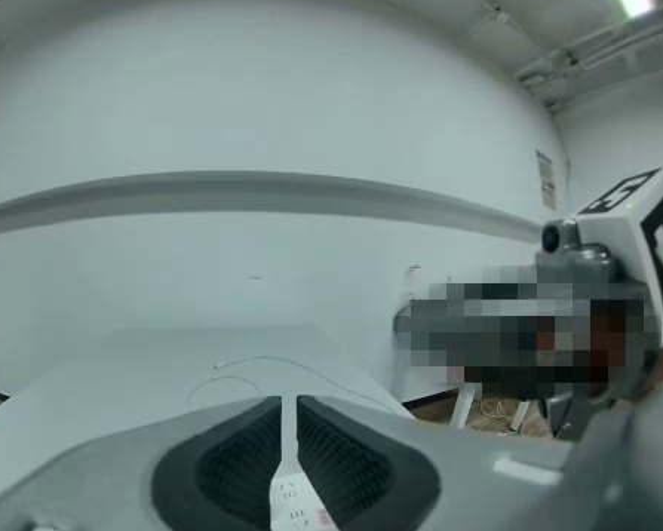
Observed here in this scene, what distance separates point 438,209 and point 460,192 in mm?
183

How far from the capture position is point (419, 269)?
1.349 meters

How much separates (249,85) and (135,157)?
0.651 meters

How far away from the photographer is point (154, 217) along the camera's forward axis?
3.011 feet

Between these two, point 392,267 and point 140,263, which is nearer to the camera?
point 140,263

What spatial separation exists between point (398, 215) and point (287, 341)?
0.975m

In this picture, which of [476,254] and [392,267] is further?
[476,254]

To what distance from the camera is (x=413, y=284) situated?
1.383 meters

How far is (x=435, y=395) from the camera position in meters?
1.664

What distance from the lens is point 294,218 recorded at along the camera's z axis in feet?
3.771

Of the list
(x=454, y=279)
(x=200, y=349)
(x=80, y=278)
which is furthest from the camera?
(x=454, y=279)

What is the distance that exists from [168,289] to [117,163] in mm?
678

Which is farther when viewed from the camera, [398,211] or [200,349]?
[398,211]

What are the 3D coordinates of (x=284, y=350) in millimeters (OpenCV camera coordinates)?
(-165, 306, 750)

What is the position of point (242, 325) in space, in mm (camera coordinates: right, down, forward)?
(-455, 309, 1061)

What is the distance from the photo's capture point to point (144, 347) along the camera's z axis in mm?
629

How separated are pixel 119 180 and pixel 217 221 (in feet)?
1.777

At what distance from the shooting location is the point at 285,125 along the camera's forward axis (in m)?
0.976

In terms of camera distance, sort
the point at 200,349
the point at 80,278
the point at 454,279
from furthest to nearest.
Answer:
the point at 454,279 > the point at 80,278 > the point at 200,349

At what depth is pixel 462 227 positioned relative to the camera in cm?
152.5

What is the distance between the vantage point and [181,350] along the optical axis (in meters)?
0.653

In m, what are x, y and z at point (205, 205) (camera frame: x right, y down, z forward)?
(-0.621, -0.319, 1.004)

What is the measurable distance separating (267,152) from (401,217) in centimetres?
83.8
